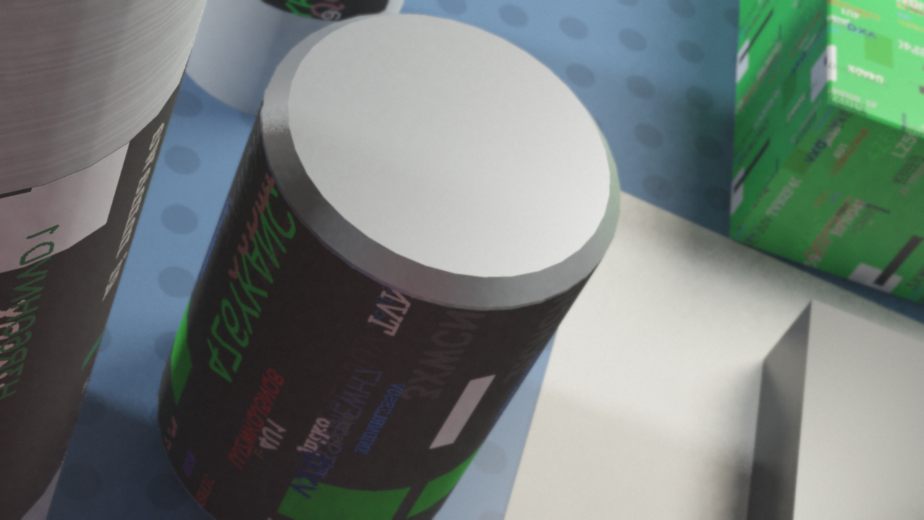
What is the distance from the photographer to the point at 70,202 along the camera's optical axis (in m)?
0.26

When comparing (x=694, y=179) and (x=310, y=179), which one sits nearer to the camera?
(x=310, y=179)

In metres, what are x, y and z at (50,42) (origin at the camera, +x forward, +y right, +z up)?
(0.226, -0.052, 0.027)

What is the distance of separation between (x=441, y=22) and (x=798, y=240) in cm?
18.2

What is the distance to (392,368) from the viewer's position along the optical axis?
34.3 cm

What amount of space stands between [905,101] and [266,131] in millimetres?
213

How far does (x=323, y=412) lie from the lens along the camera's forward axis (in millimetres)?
357

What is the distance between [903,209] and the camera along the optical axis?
495 mm

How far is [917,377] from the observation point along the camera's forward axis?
0.47 m

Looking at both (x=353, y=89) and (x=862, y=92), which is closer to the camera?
(x=353, y=89)

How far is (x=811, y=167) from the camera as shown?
1.600ft

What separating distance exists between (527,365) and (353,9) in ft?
0.43

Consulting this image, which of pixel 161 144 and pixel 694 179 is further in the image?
pixel 694 179

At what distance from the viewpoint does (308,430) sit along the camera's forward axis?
1.191ft

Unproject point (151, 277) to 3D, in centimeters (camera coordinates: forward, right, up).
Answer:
(44.0, -7.7, -0.4)

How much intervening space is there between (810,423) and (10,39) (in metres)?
0.27

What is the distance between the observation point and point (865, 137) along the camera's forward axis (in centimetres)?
47.7
